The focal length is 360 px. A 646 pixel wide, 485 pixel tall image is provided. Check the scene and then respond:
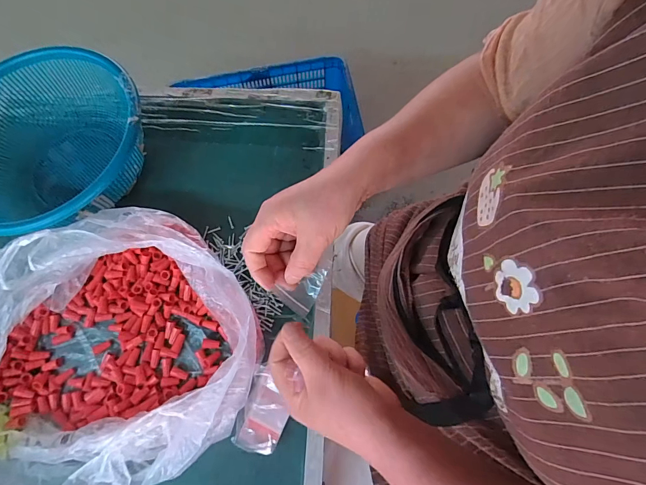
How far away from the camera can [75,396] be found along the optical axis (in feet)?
1.432

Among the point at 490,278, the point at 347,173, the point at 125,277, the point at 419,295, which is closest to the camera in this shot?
the point at 490,278

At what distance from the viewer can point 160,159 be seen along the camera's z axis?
0.551 metres

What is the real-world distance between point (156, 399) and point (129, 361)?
0.060m

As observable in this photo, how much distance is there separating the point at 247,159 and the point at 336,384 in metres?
0.370

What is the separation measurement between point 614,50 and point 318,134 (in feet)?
1.352

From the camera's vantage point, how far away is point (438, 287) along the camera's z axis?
360 mm

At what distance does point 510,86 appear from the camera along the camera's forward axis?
12.35 inches

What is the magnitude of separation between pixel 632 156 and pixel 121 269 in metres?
0.521

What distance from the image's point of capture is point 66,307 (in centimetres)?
46.6

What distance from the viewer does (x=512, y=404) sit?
23.5cm

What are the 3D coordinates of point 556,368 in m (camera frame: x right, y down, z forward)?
(0.124, 0.067, 0.212)

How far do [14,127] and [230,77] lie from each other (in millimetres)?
745

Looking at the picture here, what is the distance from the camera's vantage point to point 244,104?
1.933 feet

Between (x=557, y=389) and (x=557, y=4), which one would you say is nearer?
(x=557, y=389)

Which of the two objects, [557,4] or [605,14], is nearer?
[605,14]

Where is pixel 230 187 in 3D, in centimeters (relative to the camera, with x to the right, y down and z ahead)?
(-14.1, -8.5, 53.8)

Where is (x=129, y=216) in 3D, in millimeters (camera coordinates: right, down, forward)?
(-247, -34, 442)

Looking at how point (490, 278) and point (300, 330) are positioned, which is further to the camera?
point (300, 330)

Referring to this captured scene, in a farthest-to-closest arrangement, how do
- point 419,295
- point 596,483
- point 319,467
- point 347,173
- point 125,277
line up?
point 125,277 → point 319,467 → point 419,295 → point 347,173 → point 596,483

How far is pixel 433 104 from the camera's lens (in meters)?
0.340

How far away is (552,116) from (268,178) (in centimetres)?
38.8

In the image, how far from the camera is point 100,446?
1.210 ft
